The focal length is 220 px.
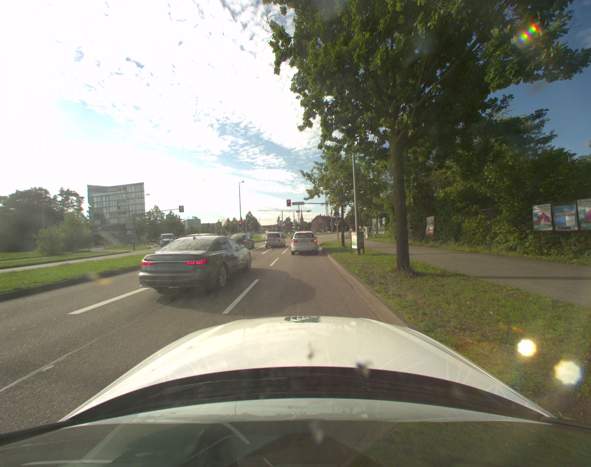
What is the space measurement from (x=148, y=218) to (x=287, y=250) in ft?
253

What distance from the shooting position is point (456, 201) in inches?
462

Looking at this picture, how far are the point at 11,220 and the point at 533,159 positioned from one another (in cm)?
8329

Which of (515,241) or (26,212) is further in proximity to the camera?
(26,212)

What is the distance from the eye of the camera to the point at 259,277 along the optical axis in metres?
7.49

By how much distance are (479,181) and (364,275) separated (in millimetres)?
7861

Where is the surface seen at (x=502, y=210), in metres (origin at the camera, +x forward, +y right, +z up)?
(8.47, 7.78, 0.81)

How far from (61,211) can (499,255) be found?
82804mm

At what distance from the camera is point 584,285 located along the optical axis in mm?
4387

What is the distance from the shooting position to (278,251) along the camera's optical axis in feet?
58.6

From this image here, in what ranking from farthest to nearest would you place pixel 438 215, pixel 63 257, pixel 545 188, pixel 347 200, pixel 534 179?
pixel 63 257
pixel 347 200
pixel 438 215
pixel 534 179
pixel 545 188

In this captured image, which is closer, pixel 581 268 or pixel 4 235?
pixel 581 268

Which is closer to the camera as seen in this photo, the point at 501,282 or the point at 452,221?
the point at 501,282

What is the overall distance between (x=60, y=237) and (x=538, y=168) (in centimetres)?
4405

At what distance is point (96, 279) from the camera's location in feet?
26.2

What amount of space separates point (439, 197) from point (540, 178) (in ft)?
12.4

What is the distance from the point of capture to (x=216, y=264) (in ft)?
19.0

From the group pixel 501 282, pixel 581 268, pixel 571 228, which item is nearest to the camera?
pixel 501 282

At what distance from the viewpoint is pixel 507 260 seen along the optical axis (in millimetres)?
7240

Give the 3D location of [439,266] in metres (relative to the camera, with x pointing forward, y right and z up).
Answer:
(6.85, 4.33, -1.05)

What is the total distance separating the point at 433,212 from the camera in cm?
1491

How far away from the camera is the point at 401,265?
6455 millimetres

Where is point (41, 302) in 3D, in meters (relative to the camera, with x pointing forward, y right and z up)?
(5.21, -6.07, -1.63)
